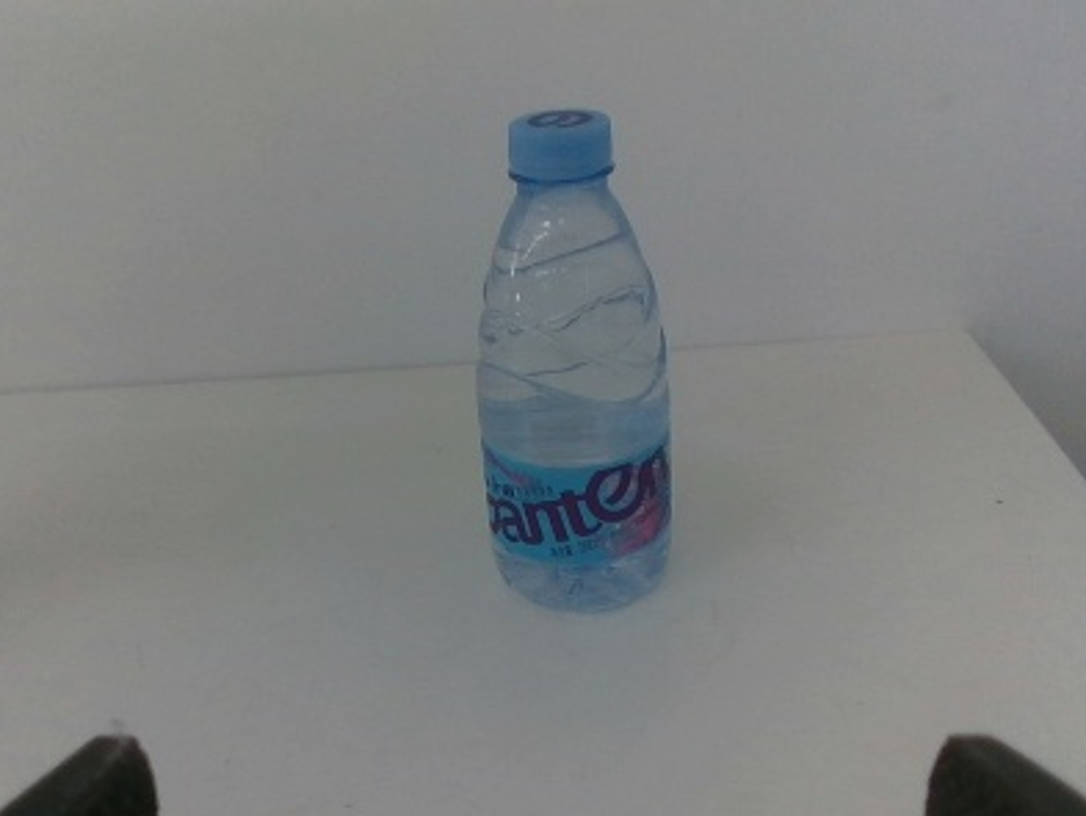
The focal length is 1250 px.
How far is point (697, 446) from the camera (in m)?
0.545
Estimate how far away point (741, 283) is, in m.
0.627
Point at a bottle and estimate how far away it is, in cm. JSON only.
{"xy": [573, 349], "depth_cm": 39.1}
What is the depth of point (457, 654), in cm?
42.7
